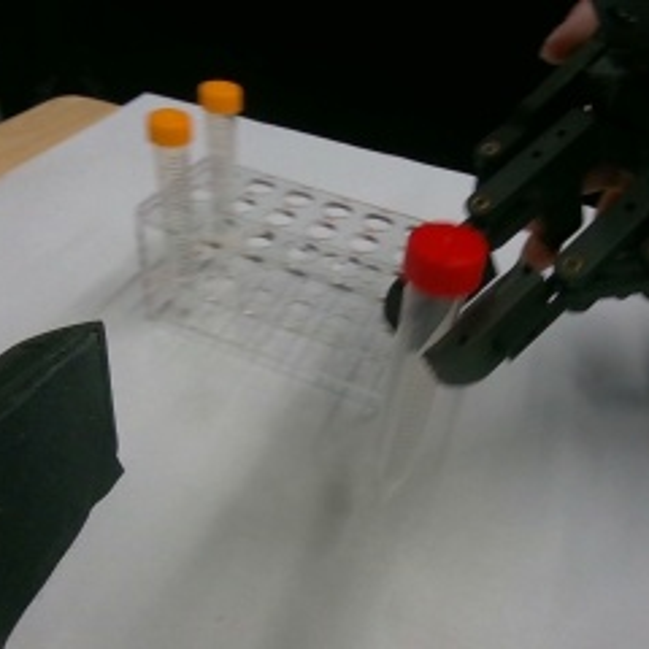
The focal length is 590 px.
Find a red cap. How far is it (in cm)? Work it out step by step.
Position in the image: (447, 250)
Endpoints: (406, 251), (485, 267)
Apparent size = sqrt((485 - 406)**2 + (267 - 251)**2) = 81 px
Actual size ~ 2.1 cm
Depth = focal length * actual size / apparent size = 590 * 2.1 / 81 = 15.3 cm
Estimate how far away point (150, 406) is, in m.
0.299
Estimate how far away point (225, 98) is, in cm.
30.9
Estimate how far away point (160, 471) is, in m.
0.271
